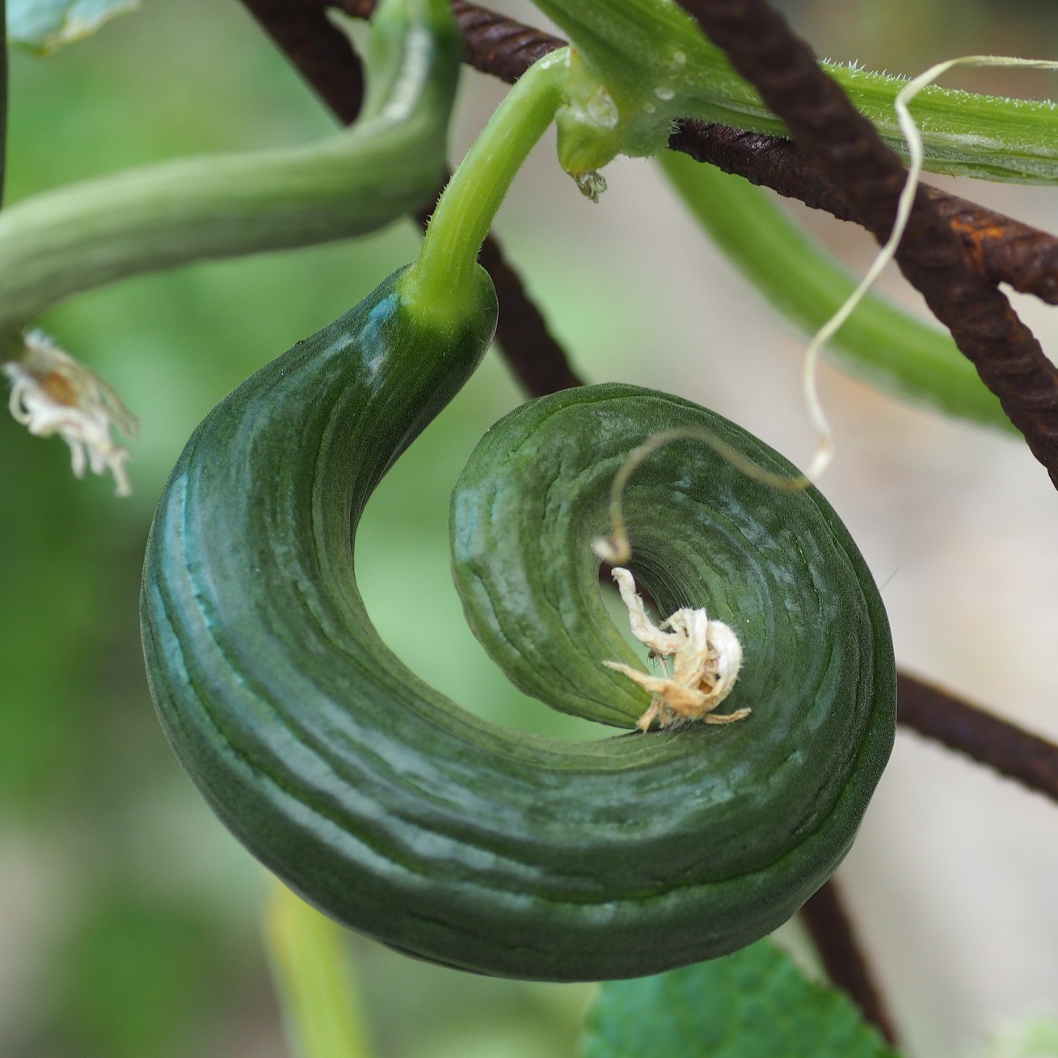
(1) Check the length of the cucumber stem located at (482, 191). [cm] Roughly is fine.
Solution: roughly 4 cm
(2) For my lab report, what is the width of the curled cucumber located at (538, 609), in cm? Roughly is fine.
Solution: roughly 9 cm
(3) In the real world, how long is the white dried flower remnant located at (688, 657), in cm? Roughly is fine.
Solution: roughly 2 cm
(4) How far away does the cucumber stem located at (482, 191) sit from the point where this was shot, in cm? Roughly is fine.
Solution: roughly 25 cm
(5) Give me the range from the camera to the curled cucumber located at (538, 609). [cm] Roughly is fine.
Solution: roughly 24 cm
